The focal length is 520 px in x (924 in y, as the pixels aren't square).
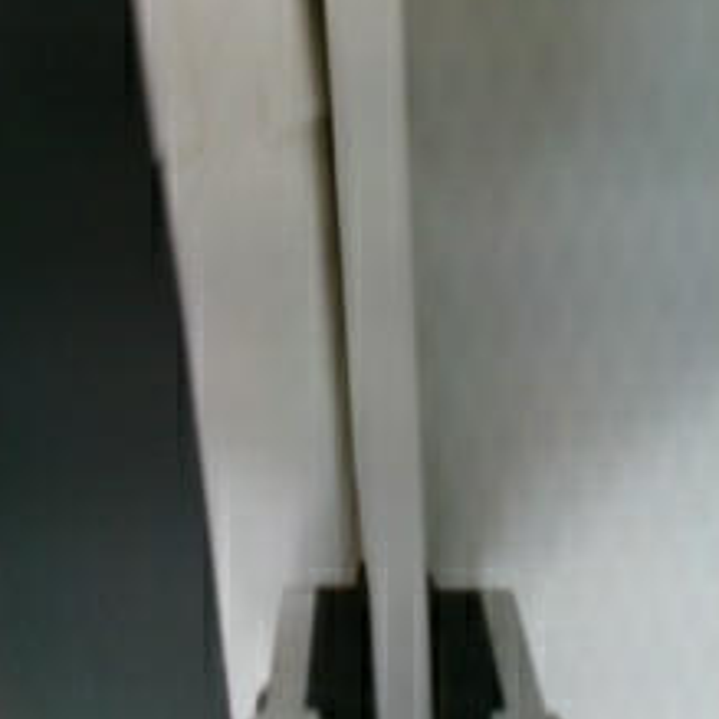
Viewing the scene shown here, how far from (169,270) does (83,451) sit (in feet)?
0.093

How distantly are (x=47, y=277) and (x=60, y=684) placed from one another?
0.177ft

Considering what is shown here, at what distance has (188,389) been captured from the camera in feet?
0.372

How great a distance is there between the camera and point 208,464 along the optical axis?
116 mm

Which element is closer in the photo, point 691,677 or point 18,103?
point 18,103

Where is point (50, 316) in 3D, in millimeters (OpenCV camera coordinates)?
(-63, -5, 107)

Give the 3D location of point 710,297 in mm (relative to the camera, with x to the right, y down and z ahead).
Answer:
(72, -7, 105)

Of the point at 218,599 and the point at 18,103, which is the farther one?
the point at 218,599

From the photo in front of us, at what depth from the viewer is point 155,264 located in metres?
0.109

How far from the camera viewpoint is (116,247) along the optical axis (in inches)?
4.18

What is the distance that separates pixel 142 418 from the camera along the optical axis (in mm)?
111

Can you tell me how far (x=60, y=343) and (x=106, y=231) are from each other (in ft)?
0.055

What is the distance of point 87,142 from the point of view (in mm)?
102

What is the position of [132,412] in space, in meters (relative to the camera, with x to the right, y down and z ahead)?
(-0.048, 0.006, 0.110)

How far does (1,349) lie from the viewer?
0.109m

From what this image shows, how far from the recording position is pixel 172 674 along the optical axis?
11.9 cm

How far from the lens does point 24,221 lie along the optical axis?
0.342 feet

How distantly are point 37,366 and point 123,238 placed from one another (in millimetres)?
24
